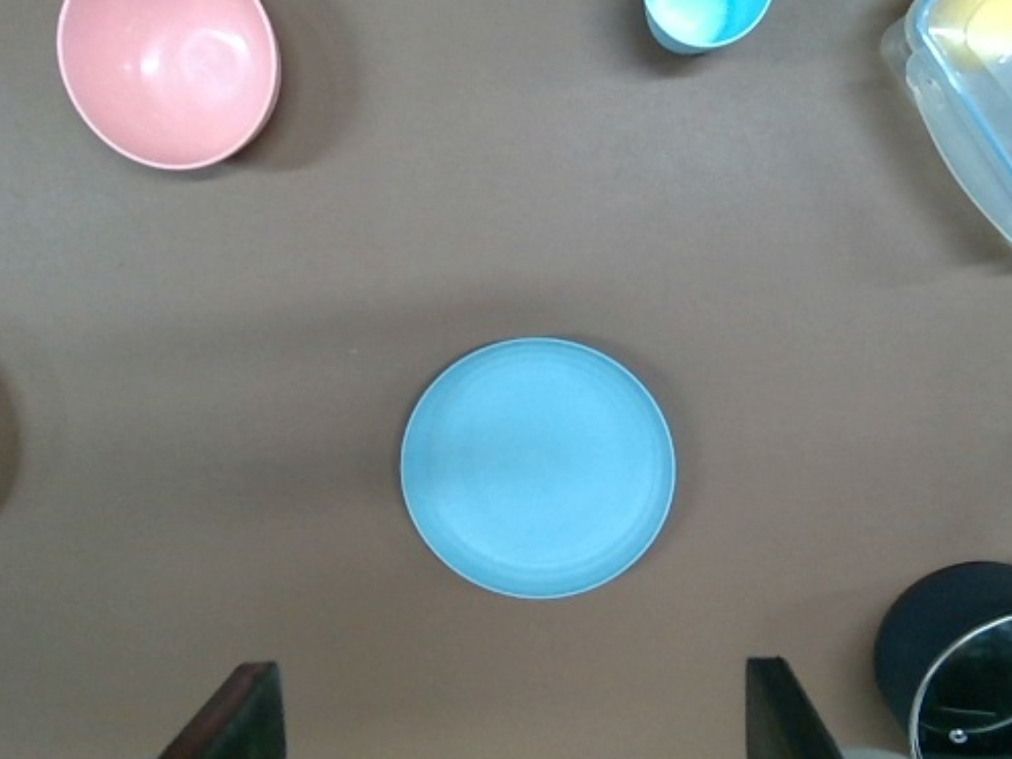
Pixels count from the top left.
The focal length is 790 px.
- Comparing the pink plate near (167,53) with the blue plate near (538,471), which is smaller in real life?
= pink plate
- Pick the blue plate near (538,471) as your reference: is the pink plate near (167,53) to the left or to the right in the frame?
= left
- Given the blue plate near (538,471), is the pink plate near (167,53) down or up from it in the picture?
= up
